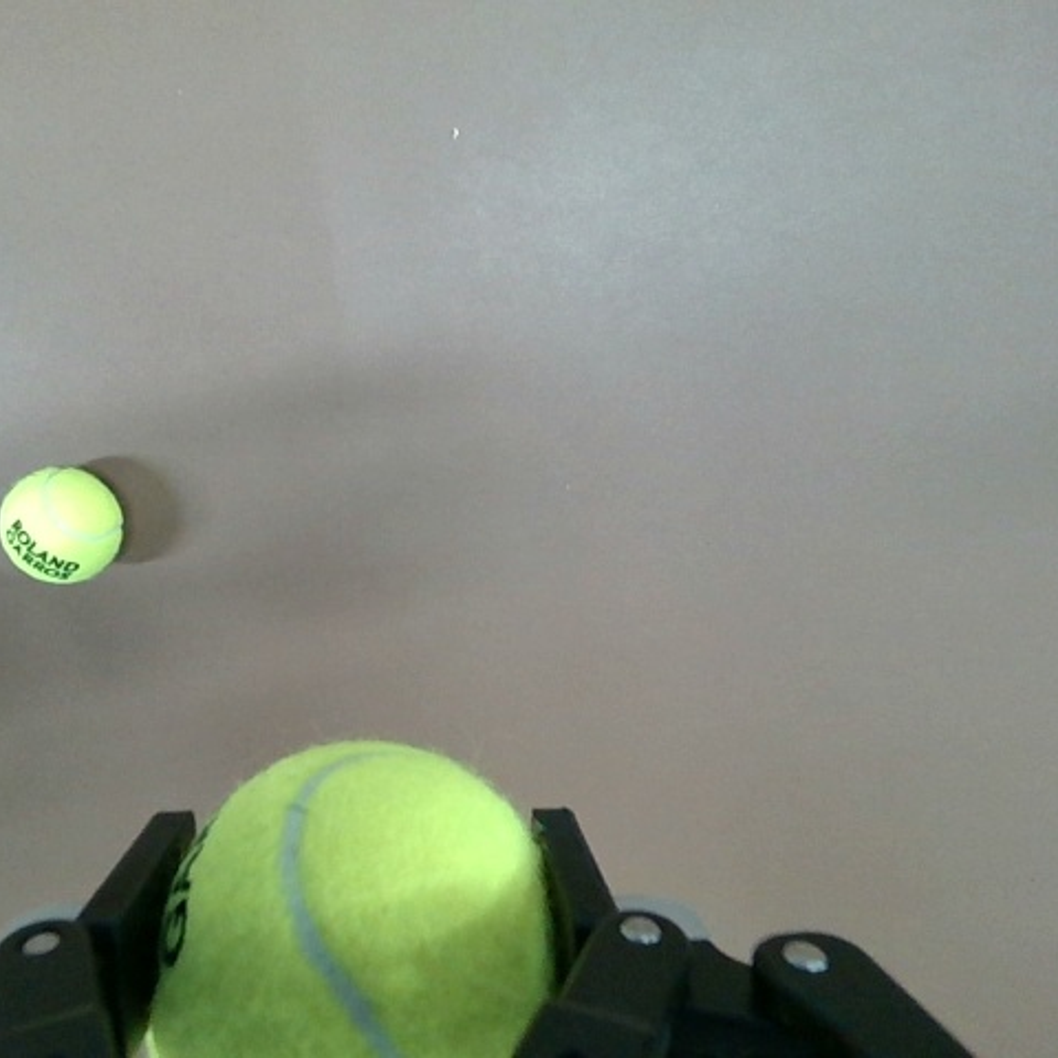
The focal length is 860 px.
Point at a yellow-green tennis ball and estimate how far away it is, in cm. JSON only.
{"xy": [358, 909], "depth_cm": 10.6}
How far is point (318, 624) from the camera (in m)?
0.544
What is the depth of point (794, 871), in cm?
57.9
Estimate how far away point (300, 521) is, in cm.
52.6
